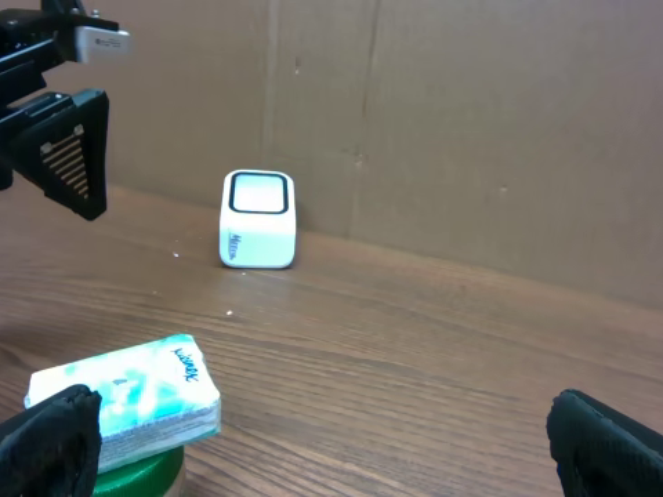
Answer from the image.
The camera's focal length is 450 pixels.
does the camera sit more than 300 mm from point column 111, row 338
Yes
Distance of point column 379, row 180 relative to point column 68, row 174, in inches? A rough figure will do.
Roughly 17 in.
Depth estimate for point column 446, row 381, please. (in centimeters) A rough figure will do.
Looks like 39 cm.
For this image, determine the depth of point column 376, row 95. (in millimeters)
I'd say 576 mm.
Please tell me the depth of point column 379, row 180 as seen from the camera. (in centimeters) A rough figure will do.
It's 62 cm away.
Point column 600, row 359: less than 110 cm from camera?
Yes
